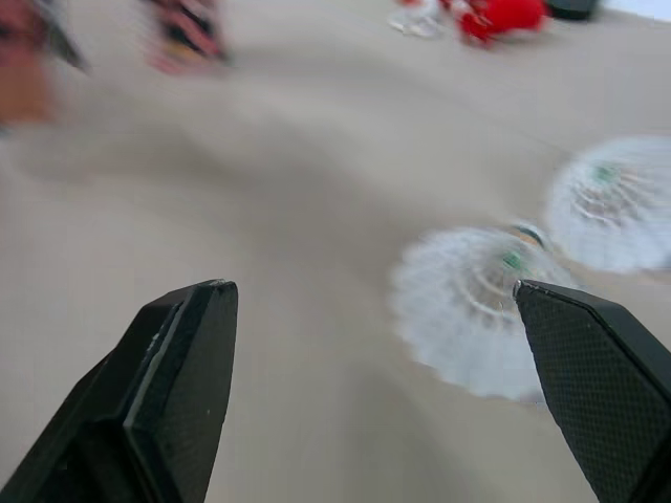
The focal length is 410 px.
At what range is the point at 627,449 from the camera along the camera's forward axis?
0.063 m

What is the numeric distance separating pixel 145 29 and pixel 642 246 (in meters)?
0.363

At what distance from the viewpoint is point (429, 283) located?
186 millimetres

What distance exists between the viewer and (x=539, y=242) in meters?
0.204

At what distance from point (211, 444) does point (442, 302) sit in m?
0.127

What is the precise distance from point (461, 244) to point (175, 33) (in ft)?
0.904

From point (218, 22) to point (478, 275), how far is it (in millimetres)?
293

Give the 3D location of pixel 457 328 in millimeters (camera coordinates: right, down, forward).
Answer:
(50, 32, 170)

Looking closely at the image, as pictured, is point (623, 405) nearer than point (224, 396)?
Yes

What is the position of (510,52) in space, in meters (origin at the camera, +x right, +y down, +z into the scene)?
(0.173, -0.200, 0.403)

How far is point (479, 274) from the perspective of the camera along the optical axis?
0.607 feet

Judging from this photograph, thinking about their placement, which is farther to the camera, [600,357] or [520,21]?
[520,21]

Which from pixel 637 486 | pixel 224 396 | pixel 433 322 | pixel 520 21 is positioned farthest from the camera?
pixel 520 21

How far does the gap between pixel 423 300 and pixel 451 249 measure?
0.103ft

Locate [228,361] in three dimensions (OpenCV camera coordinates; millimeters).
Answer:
(-24, 24, 90)

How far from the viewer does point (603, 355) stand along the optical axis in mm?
69

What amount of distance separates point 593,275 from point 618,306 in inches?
5.34

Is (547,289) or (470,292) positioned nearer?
(547,289)

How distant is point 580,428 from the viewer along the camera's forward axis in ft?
0.246

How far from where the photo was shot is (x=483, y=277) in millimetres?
184

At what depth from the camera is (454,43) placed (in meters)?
0.419

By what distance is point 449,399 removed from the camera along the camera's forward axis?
14.4cm

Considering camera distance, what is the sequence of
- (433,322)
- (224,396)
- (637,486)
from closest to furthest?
(637,486)
(224,396)
(433,322)
